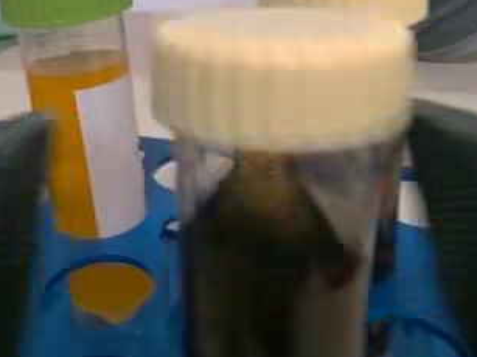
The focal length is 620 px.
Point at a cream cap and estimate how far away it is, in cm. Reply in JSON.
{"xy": [271, 79], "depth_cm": 6.4}
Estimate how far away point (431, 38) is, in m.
0.411
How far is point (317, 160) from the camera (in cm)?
6.8
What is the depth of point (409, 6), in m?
0.116
